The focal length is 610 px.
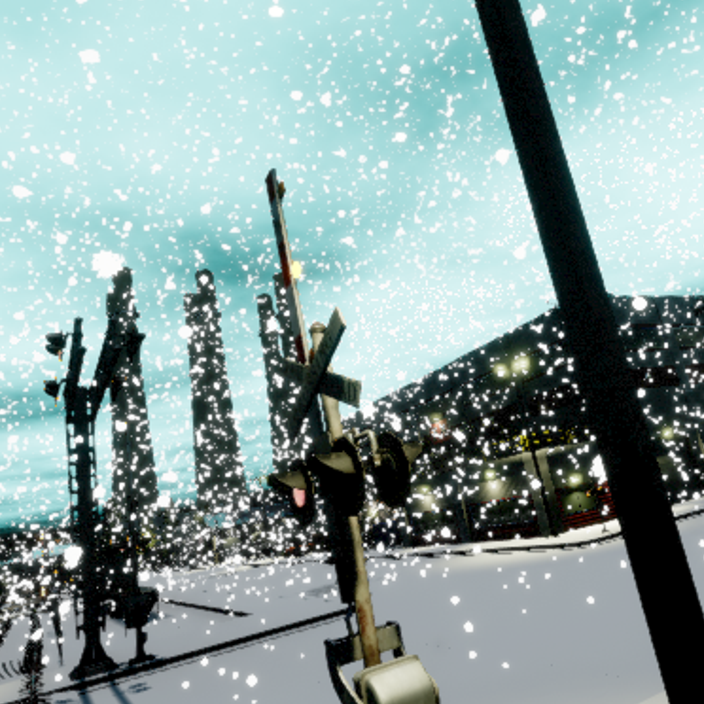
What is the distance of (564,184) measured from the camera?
10.2 feet

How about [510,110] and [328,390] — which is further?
[328,390]

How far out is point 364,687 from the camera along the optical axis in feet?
17.9

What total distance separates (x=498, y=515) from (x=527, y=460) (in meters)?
5.13

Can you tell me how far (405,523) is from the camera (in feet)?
158

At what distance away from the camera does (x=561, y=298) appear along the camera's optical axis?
10.00ft

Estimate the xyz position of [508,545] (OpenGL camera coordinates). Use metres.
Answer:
(8.80, -10.80, -33.37)

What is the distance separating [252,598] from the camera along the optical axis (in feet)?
107

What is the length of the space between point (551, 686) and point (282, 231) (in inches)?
348

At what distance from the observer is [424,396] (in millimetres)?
59600

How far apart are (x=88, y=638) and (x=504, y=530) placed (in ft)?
84.6

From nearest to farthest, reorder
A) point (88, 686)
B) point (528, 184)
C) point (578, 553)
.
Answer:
point (528, 184), point (88, 686), point (578, 553)

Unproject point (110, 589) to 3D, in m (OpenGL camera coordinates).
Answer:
(-17.90, -17.84, -46.97)

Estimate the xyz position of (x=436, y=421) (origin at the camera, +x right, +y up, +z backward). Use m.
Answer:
(8.32, -6.67, -58.01)

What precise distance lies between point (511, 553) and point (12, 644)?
27510 millimetres

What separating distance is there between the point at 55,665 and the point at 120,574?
25.4 metres

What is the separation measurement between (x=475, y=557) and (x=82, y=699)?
2165cm

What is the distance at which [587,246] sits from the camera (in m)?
3.04

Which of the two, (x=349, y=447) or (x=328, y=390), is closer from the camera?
(x=349, y=447)

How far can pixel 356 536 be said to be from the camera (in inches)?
243

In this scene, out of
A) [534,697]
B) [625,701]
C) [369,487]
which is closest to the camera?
[625,701]

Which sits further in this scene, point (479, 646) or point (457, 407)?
point (457, 407)

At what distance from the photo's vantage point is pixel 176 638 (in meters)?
23.4
